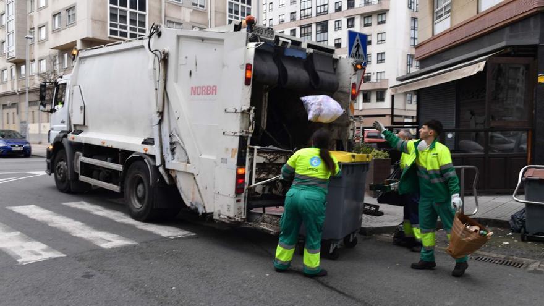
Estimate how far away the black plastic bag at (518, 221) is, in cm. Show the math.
Endpoints: (519, 210), (519, 233)
Real size ≈ 34.7 cm
Size in pixels = 233 - 210 = 23 px
Focal length ≈ 470 px
Depth = focal length · real size / size in pixels = 470 · 34.7 / 23 = 709.1 cm
